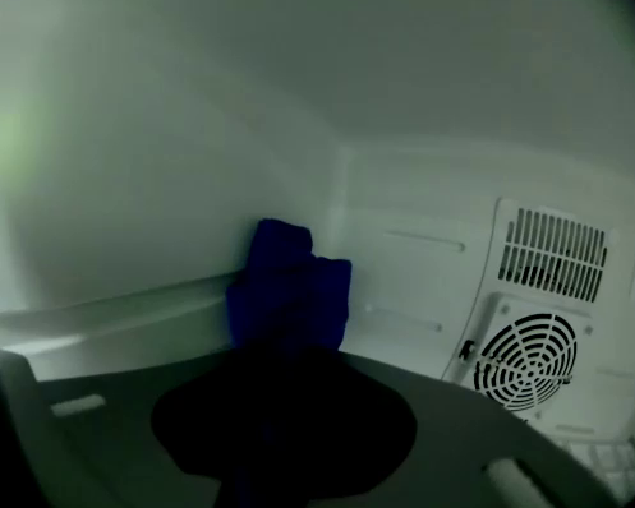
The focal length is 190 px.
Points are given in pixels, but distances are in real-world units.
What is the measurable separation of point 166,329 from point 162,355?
0.042ft

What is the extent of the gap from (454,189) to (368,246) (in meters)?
0.071

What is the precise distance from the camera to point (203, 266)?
76 millimetres

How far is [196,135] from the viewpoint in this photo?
0.059 metres

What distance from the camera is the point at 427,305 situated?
0.418ft

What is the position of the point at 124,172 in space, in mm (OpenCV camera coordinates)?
(-61, -27, 41)

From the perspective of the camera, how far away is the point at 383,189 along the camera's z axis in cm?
13.4

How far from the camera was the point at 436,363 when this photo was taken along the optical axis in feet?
0.411

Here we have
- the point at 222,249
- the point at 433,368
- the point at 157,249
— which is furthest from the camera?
the point at 433,368

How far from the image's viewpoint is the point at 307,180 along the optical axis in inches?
4.94

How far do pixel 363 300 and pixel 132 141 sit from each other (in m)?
0.165

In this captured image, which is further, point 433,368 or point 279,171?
point 433,368

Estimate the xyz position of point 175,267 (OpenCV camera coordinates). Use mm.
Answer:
(-56, 6, 64)

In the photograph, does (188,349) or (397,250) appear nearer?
(188,349)

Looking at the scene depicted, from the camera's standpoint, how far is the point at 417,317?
5.18 inches

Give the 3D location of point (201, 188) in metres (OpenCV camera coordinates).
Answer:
(-0.046, -0.027, 0.067)

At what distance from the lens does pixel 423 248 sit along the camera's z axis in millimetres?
126

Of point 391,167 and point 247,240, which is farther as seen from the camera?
point 391,167

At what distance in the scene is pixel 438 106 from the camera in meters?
0.081

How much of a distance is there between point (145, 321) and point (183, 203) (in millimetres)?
50

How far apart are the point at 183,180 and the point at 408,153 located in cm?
13.6

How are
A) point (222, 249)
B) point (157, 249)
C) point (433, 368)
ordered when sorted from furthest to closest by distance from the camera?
point (433, 368), point (222, 249), point (157, 249)

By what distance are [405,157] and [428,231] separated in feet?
0.174
